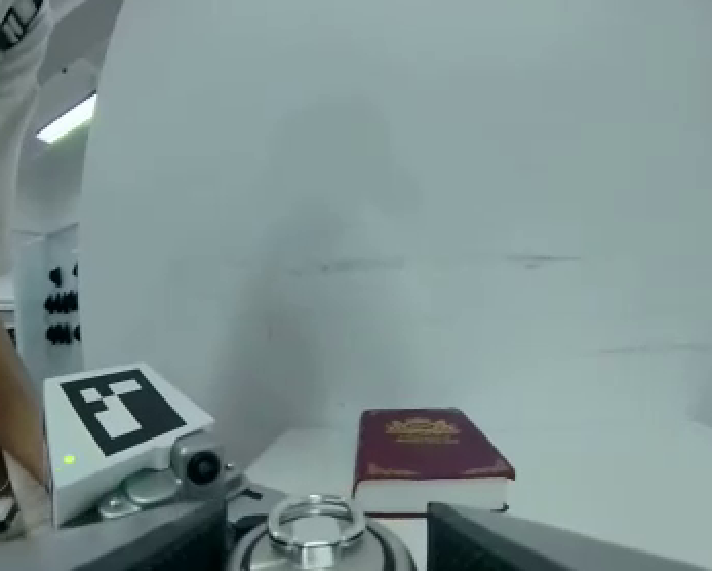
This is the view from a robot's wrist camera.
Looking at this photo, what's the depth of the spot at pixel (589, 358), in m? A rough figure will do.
0.47 m.

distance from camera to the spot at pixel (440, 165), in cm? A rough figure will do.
55 cm.

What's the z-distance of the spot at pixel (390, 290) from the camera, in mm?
531 mm.

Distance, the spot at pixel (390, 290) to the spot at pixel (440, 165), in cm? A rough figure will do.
24 cm.

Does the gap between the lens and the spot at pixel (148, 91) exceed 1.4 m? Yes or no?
No.

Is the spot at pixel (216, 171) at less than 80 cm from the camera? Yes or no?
Yes.

